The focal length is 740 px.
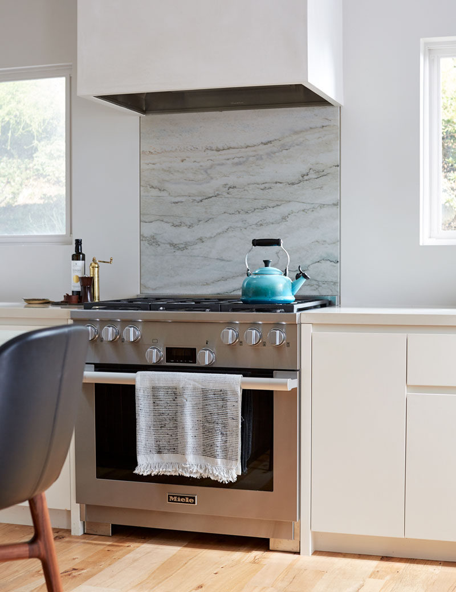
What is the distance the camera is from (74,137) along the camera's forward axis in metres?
3.52

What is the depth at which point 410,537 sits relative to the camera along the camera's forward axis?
254 cm

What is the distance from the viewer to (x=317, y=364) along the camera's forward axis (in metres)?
2.60

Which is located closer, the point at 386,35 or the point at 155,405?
the point at 155,405

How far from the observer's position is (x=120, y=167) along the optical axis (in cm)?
346

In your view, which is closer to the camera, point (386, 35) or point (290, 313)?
point (290, 313)

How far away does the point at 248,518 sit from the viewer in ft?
8.70

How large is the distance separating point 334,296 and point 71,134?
1.49 meters

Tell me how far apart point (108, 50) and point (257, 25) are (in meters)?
0.60

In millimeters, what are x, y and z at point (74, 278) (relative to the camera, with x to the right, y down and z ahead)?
(-659, -74, 3203)

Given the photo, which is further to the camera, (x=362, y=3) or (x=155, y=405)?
(x=362, y=3)

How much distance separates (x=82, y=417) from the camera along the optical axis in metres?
2.82

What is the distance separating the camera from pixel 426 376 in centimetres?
251

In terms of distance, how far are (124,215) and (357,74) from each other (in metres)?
1.21

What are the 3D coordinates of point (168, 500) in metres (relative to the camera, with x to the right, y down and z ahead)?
(-0.22, 0.75, 2.73)

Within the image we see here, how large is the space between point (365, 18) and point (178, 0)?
86 centimetres

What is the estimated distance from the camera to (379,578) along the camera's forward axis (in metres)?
2.41

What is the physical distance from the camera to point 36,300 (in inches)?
125

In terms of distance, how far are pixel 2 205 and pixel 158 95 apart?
1107mm

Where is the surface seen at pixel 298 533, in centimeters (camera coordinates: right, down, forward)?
(25, 84, 263)

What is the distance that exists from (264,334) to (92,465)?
851mm
